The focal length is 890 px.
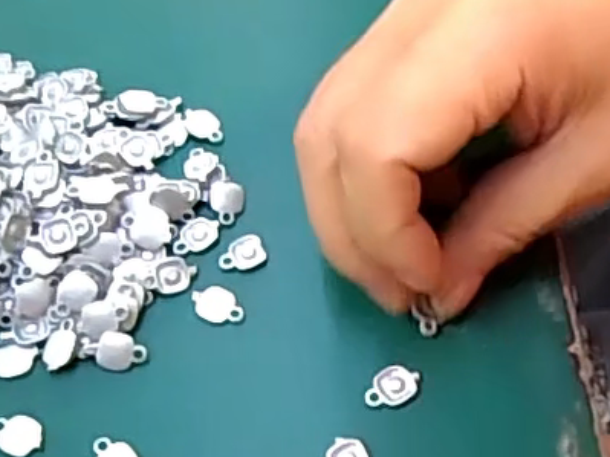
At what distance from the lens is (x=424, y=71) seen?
0.618 feet

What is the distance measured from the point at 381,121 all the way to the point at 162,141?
0.098 metres

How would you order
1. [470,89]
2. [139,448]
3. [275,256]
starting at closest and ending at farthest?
[470,89]
[139,448]
[275,256]

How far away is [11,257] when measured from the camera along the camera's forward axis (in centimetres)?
24.0

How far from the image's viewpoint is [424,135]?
0.187 meters

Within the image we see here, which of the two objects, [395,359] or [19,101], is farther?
[19,101]

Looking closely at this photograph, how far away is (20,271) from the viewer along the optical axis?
0.787 ft

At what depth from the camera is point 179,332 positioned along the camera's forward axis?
237 mm

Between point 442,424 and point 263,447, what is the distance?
4.5 centimetres

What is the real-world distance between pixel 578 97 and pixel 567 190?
0.079 feet

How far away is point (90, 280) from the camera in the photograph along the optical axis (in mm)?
238

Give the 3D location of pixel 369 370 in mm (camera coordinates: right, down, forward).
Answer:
(16, 36, 228)

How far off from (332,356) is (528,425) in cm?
5.2

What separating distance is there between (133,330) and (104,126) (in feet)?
0.220

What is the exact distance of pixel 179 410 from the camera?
22.7 centimetres

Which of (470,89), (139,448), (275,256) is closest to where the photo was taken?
(470,89)

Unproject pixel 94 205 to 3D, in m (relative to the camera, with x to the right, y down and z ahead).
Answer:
(-0.057, -0.006, 0.244)

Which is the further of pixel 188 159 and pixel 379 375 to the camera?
pixel 188 159

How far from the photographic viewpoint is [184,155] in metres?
0.265

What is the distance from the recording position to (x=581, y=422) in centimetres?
22.1

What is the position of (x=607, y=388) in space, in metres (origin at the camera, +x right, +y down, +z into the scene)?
(0.116, 0.061, 0.341)

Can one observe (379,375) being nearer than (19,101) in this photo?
Yes

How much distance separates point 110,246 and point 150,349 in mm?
31
